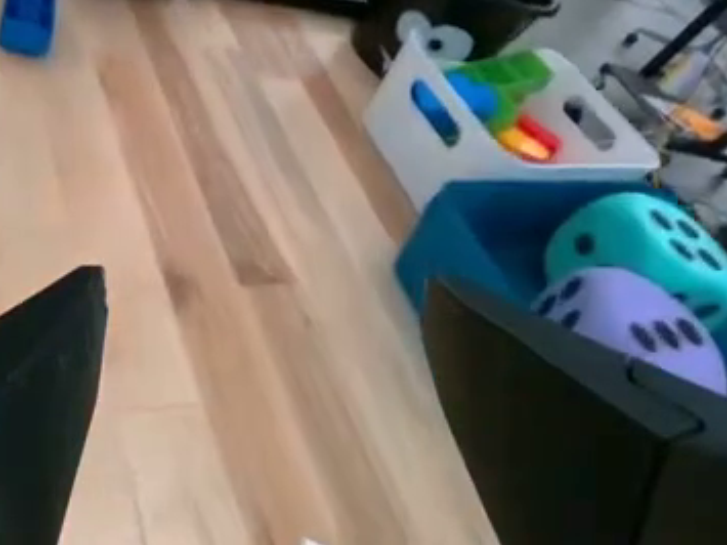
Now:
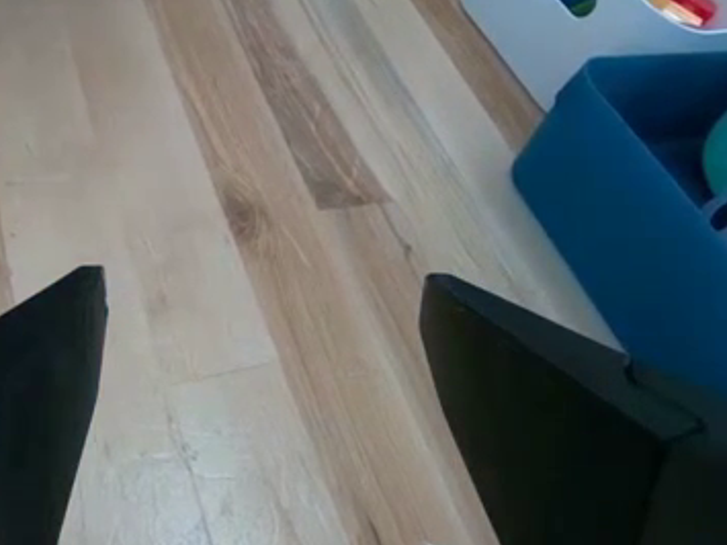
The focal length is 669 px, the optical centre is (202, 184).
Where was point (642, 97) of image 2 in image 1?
[488, 212]
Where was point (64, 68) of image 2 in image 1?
[44, 161]
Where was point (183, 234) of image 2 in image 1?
[132, 299]
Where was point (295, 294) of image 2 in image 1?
[218, 350]
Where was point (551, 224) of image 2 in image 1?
[421, 308]
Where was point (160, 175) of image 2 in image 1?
[117, 251]
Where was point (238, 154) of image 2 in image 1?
[179, 238]
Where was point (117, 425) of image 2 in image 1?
hidden
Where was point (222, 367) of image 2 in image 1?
[158, 404]
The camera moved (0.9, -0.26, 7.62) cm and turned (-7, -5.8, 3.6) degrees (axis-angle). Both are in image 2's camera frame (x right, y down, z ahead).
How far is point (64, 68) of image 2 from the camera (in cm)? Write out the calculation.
Match in image 1: (44, 161)
Lens distortion: small
Without the rotation = (44, 161) rotated by (7, 5.8, -3.6) degrees = (109, 87)
Shift in x = 109 − 64 = 45 px
Pixels from centre = 109 − 202 = -93 px
Depth = (focal length × move right − pixels from centre × move ahead) / shift = (669 × 0.9 − (-93) × 7.62) / 45 = (602.1 − (-708.66)) / 45 = 1310.76 / 45 = 29.1 cm
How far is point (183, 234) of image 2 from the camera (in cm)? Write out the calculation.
Match in image 1: (132, 299)
Lens distortion: small
Without the rotation = (132, 299) rotated by (7, 5.8, -3.6) degrees = (205, 218)
Shift in x = 205 − 183 = 22 px
Pixels from centre = 205 − 202 = 3 px
Depth = (focal length × move right − pixels from centre × move ahead) / shift = (669 × 0.9 − 3 × 7.62) / 22 = (602.1 − 22.86) / 22 = 579.24 / 22 = 26.3 cm
